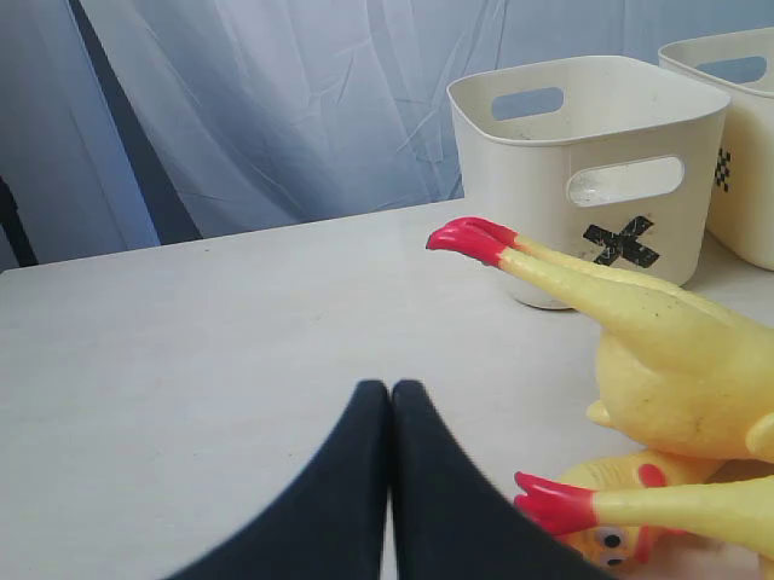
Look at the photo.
| the chicken @ (683,363) axial distance ahead of gripper | 13.1 centimeters |
| sideways move to the chicken @ (683,363) | 12.9 centimeters to the right |
